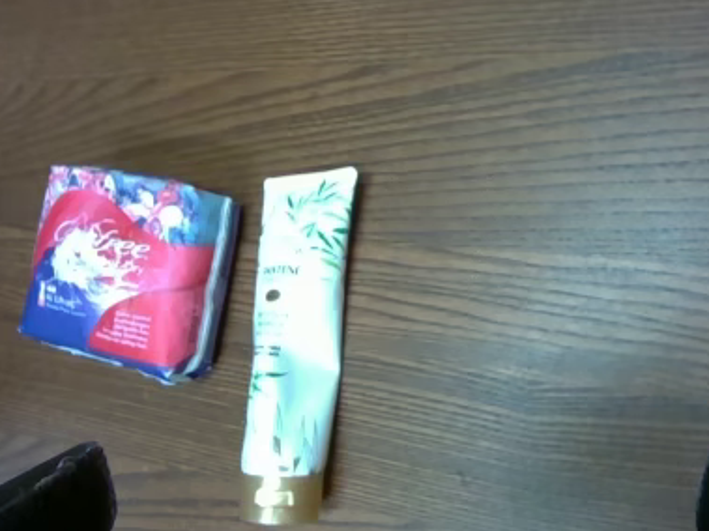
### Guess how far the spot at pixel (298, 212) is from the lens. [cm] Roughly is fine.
Somewhere near 38 cm.

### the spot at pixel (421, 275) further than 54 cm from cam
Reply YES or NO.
NO

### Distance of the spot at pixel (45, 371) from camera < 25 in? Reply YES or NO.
YES

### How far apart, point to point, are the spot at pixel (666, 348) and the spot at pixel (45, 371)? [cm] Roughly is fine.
approx 44 cm

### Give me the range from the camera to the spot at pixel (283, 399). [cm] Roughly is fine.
36 cm, roughly.

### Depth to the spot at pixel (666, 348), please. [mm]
Maybe 313 mm.

